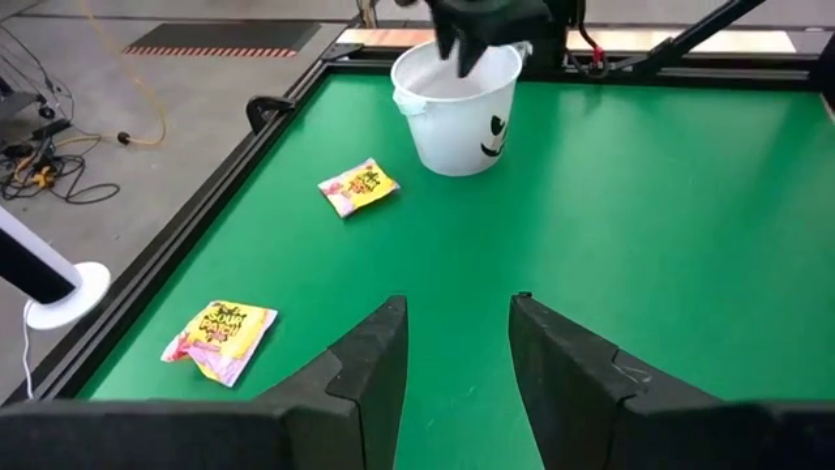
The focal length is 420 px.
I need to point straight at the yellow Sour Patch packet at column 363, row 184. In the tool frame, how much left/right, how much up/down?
8.2 centimeters left / 5.9 centimeters down
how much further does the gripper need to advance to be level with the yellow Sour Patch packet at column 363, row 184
roughly 41.2 centimeters
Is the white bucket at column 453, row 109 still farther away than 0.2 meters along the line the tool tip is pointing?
yep
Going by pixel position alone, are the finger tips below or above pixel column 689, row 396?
above
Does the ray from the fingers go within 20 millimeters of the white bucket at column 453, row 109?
nope
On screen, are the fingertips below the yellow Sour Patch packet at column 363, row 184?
yep
